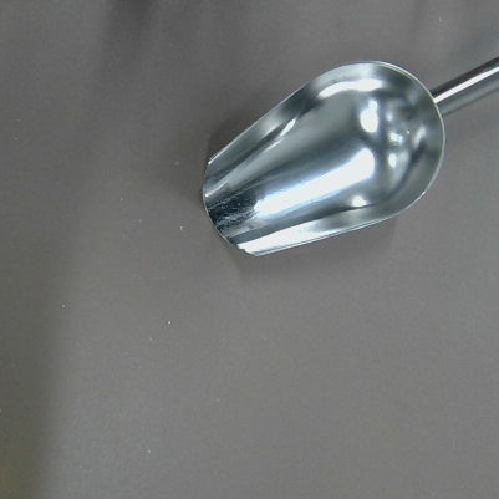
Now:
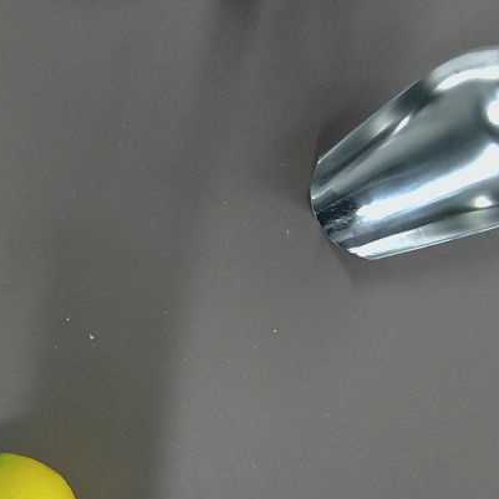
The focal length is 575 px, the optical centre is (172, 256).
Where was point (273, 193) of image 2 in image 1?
[167, 190]
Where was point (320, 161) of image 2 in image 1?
[211, 160]
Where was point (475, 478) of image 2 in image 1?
[349, 453]
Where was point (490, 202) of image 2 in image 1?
[365, 202]
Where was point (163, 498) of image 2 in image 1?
[61, 487]
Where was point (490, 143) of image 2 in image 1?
[364, 148]
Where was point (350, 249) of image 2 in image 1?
[239, 245]
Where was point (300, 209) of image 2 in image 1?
[193, 207]
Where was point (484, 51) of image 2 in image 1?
[358, 64]
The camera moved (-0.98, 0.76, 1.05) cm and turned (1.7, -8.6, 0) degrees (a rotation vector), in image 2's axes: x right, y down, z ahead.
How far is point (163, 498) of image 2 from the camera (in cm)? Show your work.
In image 1: (61, 487)
Lens distortion: small
Without the rotation = (61, 487) rotated by (-1.7, 8.6, 0) degrees = (148, 503)
Disparity in x = 148 − 163 = -15 px
Pixels from centre = 148 − 172 = -24 px
Depth = (focal length × move right − pixels from centre × move ahead) / disparity = (575 × (-0.98) − (-24) × 1.05) / (-15) = (-563.5 − (-25.2)) / (-15) = -538.3 / (-15) = 35.9 cm
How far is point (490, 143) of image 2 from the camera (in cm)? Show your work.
In image 1: (364, 148)
Lens distortion: small
Without the rotation = (364, 148) rotated by (-1.7, 8.6, 0) degrees = (464, 159)
Disparity in x = 464 − 490 = -26 px
Pixels from centre = 464 − 172 = 292 px
Depth = (focal length × move right − pixels from centre × move ahead) / disparity = (575 × (-0.98) − 292 × 1.05) / (-26) = (-563.5 − 306.6) / (-26) = -870.1 / (-26) = 33.5 cm
